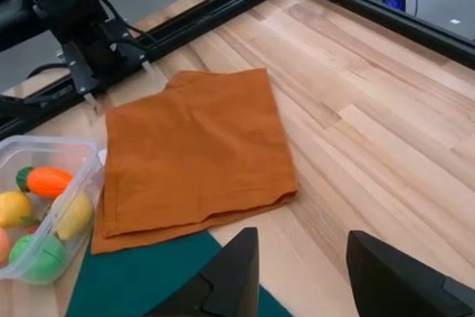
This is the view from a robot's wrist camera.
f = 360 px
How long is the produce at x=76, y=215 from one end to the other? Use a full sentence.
The real-world length of the produce at x=76, y=215 comes to approximately 0.051 m.
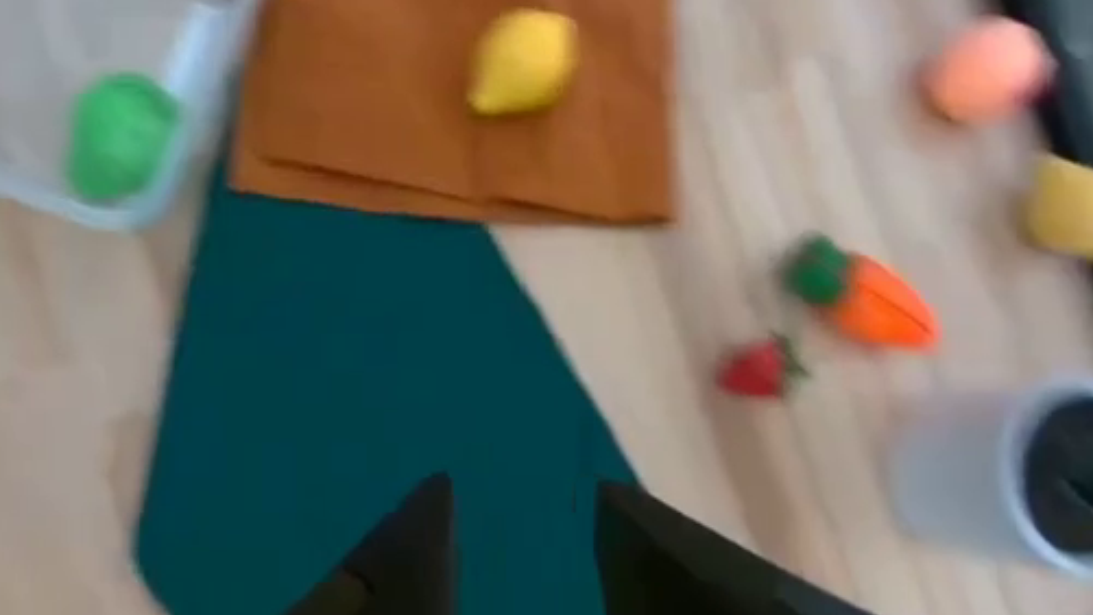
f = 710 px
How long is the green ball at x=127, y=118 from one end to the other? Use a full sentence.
The real-world length of the green ball at x=127, y=118 comes to approximately 0.053 m.
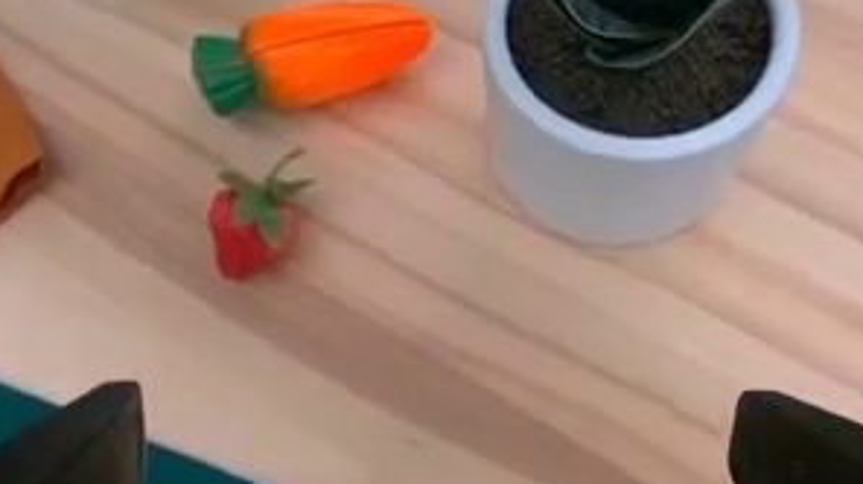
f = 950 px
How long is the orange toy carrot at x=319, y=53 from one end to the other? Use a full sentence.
The real-world length of the orange toy carrot at x=319, y=53 comes to approximately 0.092 m.
